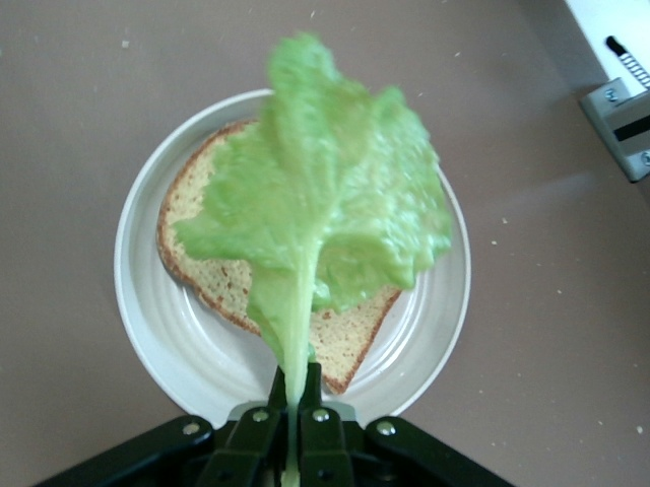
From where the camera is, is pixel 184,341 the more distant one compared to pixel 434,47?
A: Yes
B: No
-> B
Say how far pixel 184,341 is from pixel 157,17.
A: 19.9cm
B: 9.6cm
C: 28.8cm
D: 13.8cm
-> A
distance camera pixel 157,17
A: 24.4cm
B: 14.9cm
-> A
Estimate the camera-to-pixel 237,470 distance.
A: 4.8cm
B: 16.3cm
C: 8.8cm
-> C
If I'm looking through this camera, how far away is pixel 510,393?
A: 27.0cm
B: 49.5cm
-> A
